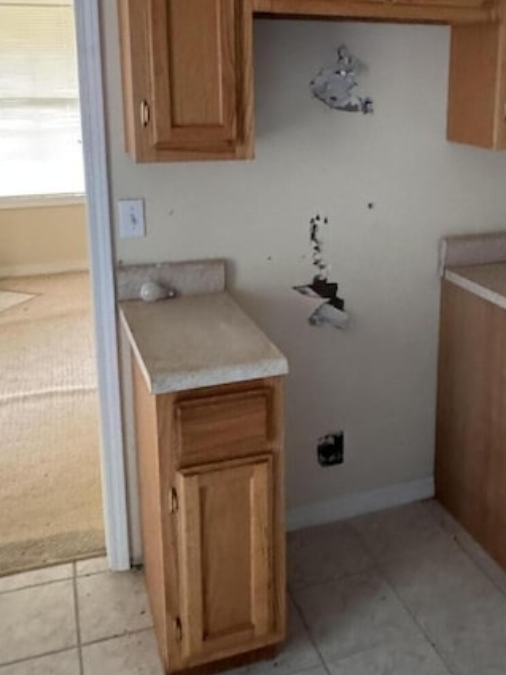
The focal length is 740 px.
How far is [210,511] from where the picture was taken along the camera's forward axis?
1980 mm

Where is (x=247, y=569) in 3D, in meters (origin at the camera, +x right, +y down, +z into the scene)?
(0.00, 0.60, 2.07)

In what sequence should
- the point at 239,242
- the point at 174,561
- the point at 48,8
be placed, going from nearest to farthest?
the point at 174,561 < the point at 239,242 < the point at 48,8

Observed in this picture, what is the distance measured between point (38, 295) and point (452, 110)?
12.7 ft

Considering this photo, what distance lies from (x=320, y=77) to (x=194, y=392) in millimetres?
1122

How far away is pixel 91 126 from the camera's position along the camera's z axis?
7.13ft

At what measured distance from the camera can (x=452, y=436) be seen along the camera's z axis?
9.01ft

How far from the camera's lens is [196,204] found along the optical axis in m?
2.34

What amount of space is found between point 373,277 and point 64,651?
1.46 meters

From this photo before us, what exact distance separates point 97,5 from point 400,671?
204 cm

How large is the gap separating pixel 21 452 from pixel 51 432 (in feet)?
0.65

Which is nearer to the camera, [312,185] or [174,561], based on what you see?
[174,561]

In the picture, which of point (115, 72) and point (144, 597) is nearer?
point (115, 72)

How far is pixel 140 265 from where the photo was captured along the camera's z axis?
234 cm

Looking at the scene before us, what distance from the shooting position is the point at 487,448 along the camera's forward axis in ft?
8.26

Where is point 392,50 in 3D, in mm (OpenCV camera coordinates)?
(464, -964, 2343)

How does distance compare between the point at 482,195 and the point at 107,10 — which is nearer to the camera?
the point at 107,10

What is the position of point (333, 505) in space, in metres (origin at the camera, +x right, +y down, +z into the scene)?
(0.31, 0.61, 2.84)

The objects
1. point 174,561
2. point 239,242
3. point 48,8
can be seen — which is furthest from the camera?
point 48,8

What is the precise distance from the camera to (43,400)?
12.7 ft

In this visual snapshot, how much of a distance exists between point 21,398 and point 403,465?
2.00 metres

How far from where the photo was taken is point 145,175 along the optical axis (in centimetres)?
227

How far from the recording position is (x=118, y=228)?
229 centimetres
